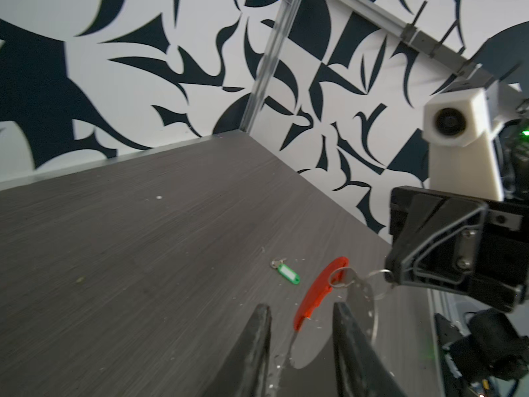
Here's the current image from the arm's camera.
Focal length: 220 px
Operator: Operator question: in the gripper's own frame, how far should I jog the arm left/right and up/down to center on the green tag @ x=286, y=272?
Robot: Left: 0.022 m / down: 0.232 m
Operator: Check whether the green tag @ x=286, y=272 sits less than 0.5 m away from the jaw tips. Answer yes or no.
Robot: Yes
